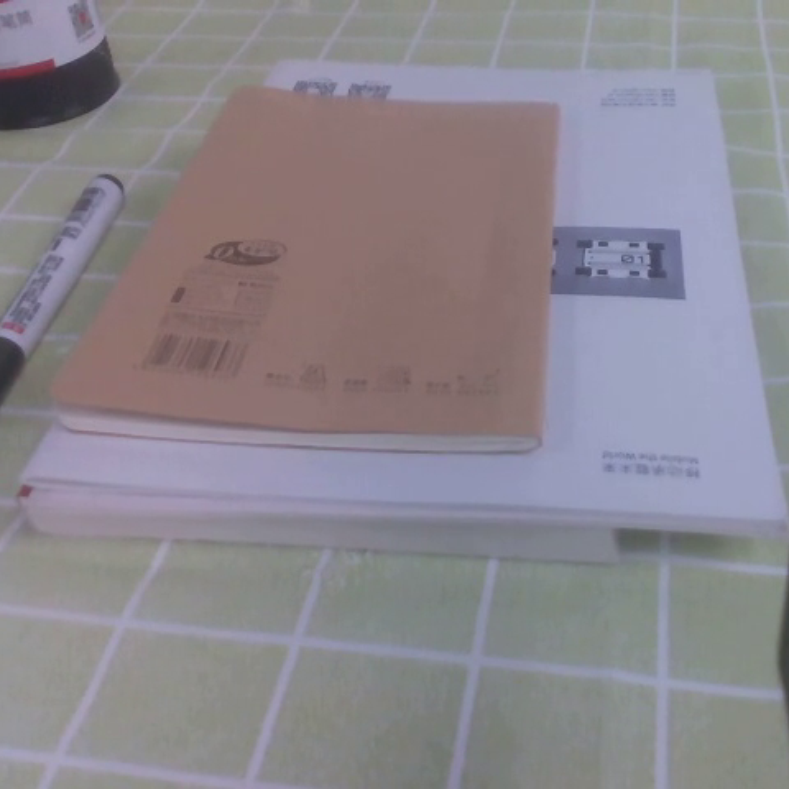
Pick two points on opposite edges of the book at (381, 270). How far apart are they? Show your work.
True span ≈ 14.0 cm
Opposite edges: (133, 257), (548, 280)
Apparent span = sqrt((548 - 133)^2 + (280 - 257)^2) = 416 px
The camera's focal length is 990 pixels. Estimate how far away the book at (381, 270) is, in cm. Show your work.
Distance = focal length * true span / apparent span = 990 * 14.0 / 416 = 33.3 cm
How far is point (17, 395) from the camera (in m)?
0.342
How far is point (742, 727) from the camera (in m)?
0.239
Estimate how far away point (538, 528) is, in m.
0.271
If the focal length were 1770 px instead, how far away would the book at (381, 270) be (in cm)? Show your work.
Distance = focal length * true span / apparent span = 1770 * 14.0 / 416 = 59.6 cm
